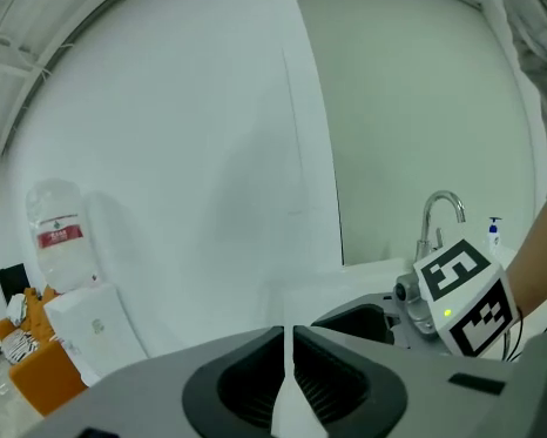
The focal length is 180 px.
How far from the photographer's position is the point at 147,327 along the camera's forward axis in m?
0.707

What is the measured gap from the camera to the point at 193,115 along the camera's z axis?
1.925 ft

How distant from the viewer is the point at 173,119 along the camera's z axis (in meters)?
0.599

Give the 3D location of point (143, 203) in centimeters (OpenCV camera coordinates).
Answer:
(-52.0, -7.4, 64.3)

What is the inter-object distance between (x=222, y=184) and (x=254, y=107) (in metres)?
0.278

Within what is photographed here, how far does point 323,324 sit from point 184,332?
0.783 metres

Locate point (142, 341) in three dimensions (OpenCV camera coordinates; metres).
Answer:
(-0.738, 0.635, 0.721)

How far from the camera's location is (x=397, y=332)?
134 millimetres

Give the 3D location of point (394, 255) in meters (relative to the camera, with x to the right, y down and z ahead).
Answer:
(0.539, 0.150, 0.672)

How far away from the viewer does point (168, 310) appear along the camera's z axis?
0.675 meters

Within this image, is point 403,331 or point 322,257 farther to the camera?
point 322,257

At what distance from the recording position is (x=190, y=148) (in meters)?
0.596

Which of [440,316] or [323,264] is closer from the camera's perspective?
[440,316]

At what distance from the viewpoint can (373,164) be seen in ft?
2.148

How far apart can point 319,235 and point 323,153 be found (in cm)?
25.8

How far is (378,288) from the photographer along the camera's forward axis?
0.445 m

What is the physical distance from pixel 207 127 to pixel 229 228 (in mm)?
360

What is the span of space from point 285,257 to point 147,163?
0.646 meters

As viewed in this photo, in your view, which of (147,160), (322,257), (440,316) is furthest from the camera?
(147,160)

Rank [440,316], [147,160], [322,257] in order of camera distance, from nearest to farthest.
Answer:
[440,316]
[322,257]
[147,160]

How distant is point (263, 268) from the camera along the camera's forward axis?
0.590 meters

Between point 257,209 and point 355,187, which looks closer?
point 257,209

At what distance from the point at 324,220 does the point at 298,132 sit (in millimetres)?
289
